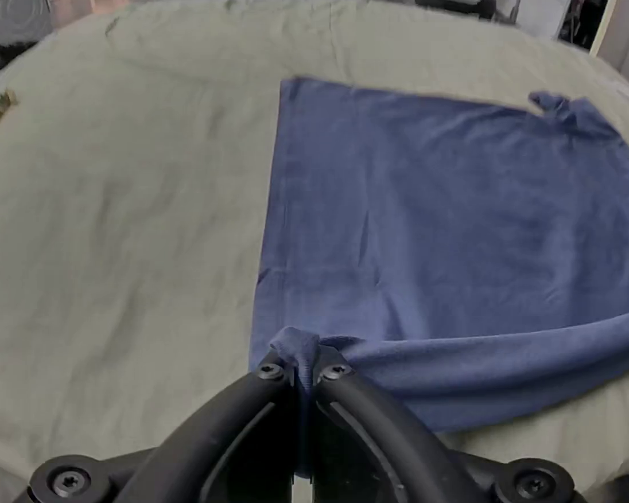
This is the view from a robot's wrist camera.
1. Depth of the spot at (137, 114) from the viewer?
36.6 centimeters
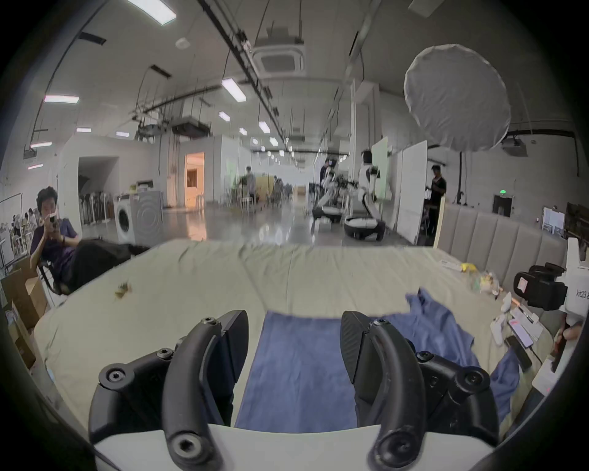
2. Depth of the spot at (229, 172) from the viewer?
658.1 centimeters
